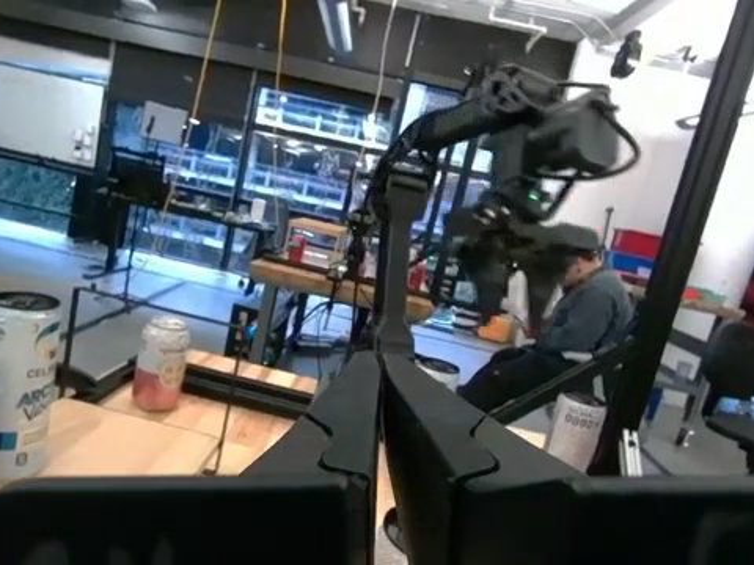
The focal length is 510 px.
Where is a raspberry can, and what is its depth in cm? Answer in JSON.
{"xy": [161, 366], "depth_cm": 68.7}
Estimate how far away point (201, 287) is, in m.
4.371
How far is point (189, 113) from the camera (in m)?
4.502
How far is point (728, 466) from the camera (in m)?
3.179
